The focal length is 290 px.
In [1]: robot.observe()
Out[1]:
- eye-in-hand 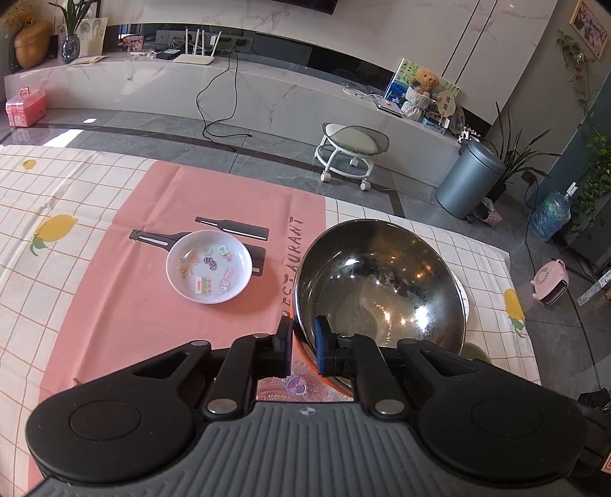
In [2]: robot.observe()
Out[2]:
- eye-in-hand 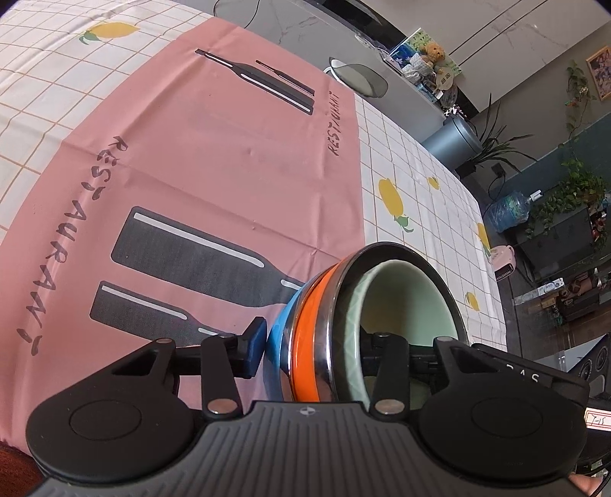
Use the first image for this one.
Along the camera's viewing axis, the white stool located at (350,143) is 42.2 inches out.
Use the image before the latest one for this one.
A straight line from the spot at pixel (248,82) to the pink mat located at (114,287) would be 47.3 inches long.
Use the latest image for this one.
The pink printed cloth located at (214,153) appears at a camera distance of 8.7 inches.
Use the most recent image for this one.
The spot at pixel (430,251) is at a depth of 14.2 inches.
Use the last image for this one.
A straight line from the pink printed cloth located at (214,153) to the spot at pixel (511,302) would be 87.9 inches long.
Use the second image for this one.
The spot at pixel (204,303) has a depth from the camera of 6.7 inches.
